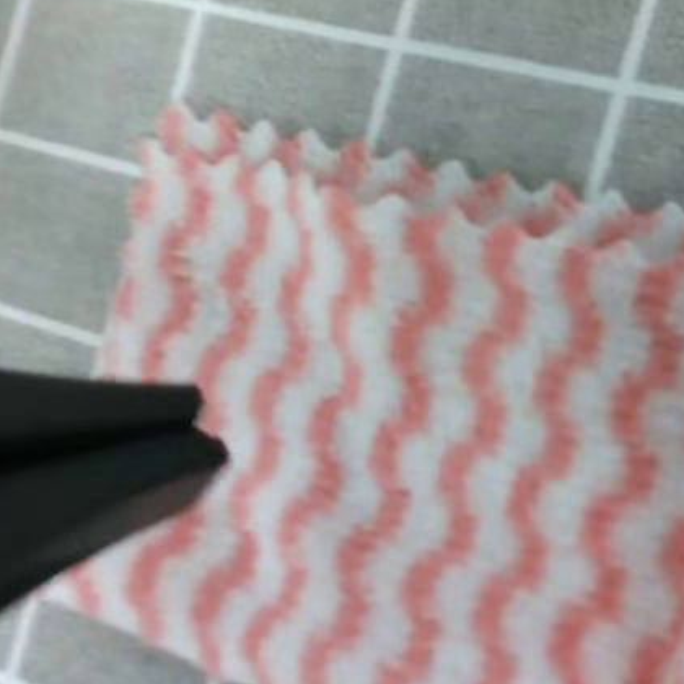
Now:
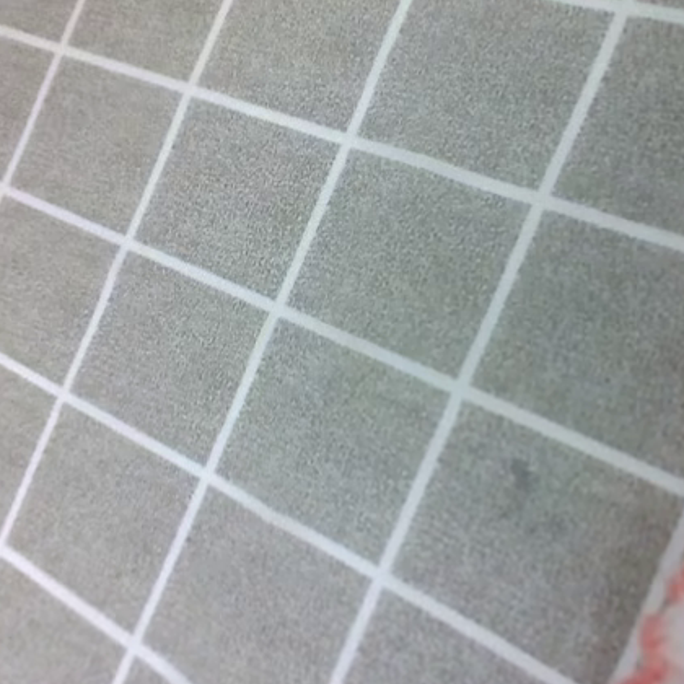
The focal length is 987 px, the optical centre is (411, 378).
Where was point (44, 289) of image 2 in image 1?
out of view
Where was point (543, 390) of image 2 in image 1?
[4, 283]
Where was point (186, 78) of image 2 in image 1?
out of view
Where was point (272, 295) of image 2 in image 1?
out of view
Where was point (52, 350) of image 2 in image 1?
out of view
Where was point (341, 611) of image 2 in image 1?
out of view
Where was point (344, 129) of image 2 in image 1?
out of view
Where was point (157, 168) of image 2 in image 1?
out of view
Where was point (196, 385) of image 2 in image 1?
out of view
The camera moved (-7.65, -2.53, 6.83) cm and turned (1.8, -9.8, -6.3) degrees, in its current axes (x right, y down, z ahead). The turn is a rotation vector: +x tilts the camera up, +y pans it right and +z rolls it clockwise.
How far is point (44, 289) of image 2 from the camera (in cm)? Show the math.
Same point in image 1: out of view, so can't triangulate
Depth ≈ 24.6 cm
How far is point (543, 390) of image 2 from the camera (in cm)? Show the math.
Same point in image 1: (4, 283)
Lens distortion: small
Without the rotation = (4, 283) rotated by (-1.8, 9.8, 6.3) degrees = (201, 286)
Parallax in x = 201 - 543 = -342 px
Pixels from centre = 201 - 411 = -210 px
Depth = (focal length · move right - pixels from centre · move ahead) / parallax = (987 · (-7.65) - (-210) · 6.83) / (-342) = (-7550.55 - (-1434.3)) / (-342) = -6116.25 / (-342) = 17.9 cm
